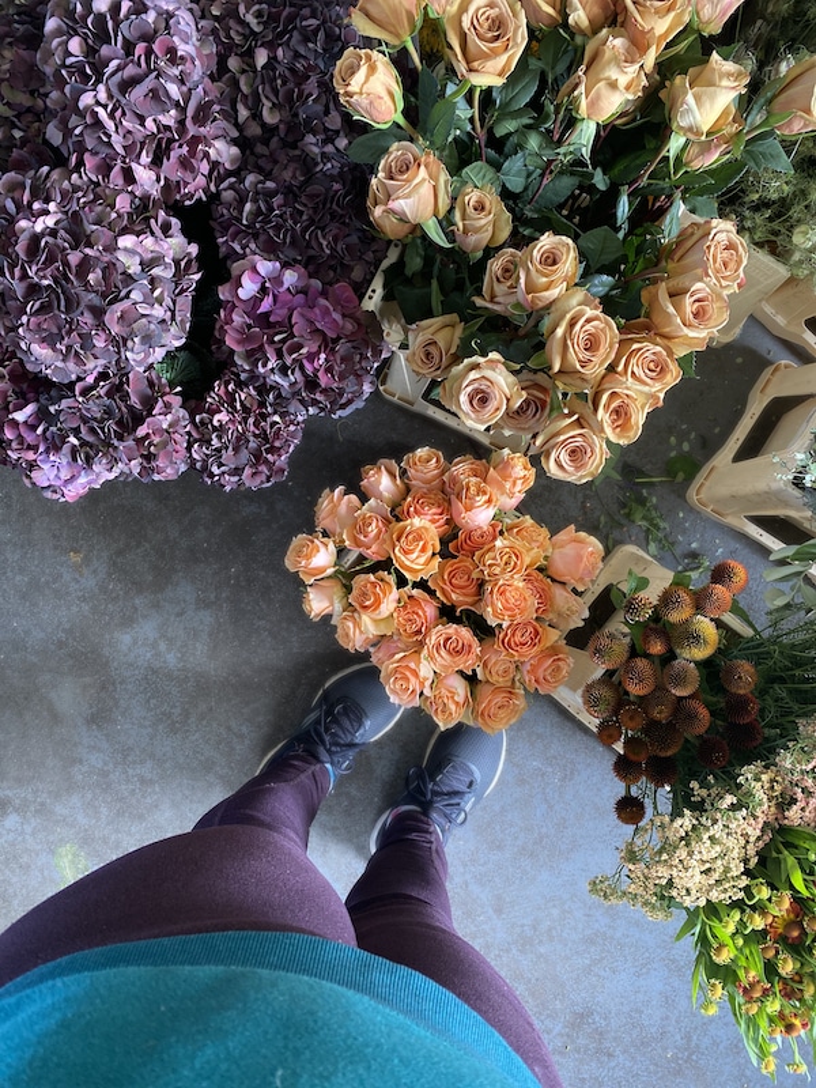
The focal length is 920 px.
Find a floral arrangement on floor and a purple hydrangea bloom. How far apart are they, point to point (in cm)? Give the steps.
Floral arrangement on floor: at (448, 582), depth ≈ 83.5 cm
Purple hydrangea bloom: at (242, 435), depth ≈ 90.0 cm
Gap in the image plane ≈ 24.2 cm
Depth gap = 90.0 - 83.5 = 6.5 cm
Straight-line distance = √(gap in the image plane² + depth gap²) = √(24.2² + 6.5²) = 25.1 cm
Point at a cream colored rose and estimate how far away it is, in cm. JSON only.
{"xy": [578, 340], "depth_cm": 69.3}
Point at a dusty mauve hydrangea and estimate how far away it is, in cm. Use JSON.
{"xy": [299, 337], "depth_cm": 82.7}
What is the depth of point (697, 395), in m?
1.225
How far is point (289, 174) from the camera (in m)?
0.824
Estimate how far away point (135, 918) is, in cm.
66.2
